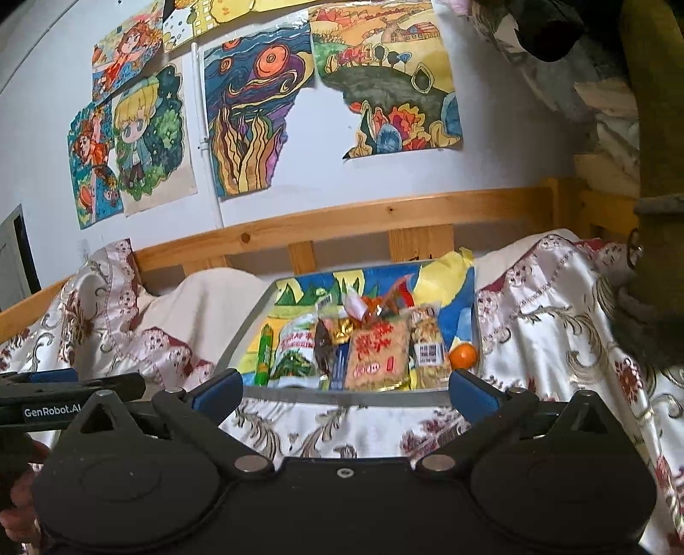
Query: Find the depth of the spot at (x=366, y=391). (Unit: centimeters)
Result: 32.9 centimeters.
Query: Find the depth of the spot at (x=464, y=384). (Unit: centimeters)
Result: 11.2 centimeters.
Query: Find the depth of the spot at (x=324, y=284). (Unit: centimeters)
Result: 56.1 centimeters.
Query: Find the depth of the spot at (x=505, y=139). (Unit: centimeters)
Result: 51.9 centimeters.
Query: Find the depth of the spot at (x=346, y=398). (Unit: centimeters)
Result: 34.3 centimeters.
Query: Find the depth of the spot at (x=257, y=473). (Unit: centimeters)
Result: 5.2 centimeters.
